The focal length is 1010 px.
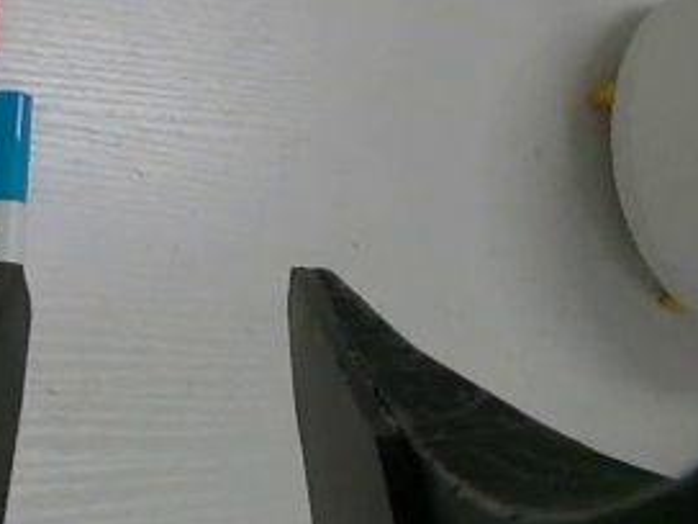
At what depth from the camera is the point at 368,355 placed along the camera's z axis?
4.22 inches

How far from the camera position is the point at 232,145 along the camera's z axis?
1.017 ft

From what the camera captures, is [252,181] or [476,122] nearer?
[252,181]

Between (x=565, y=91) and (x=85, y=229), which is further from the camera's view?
(x=565, y=91)

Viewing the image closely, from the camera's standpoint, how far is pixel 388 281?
344 mm

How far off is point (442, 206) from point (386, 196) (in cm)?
2.5

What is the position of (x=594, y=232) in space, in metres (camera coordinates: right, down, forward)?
(0.094, -0.012, 0.409)

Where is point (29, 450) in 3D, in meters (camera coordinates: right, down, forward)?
(-0.086, 0.051, 0.266)

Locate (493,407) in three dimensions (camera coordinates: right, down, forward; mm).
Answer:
(13, 13, 95)

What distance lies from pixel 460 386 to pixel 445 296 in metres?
0.260

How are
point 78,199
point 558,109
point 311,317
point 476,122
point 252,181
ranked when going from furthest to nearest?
point 558,109 > point 476,122 > point 252,181 > point 78,199 > point 311,317

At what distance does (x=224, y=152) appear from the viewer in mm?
308

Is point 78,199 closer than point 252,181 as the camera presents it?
Yes

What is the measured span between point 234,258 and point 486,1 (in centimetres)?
14.8

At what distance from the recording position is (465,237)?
0.367 meters

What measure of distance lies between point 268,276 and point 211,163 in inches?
1.56

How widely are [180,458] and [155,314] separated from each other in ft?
0.139

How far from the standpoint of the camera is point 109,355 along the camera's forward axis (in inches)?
11.08

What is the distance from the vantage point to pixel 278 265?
318mm

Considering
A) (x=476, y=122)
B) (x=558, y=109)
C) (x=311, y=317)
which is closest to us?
(x=311, y=317)

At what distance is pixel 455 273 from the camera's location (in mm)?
363

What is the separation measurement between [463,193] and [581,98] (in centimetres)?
7.7

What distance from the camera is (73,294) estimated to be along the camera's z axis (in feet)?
0.904
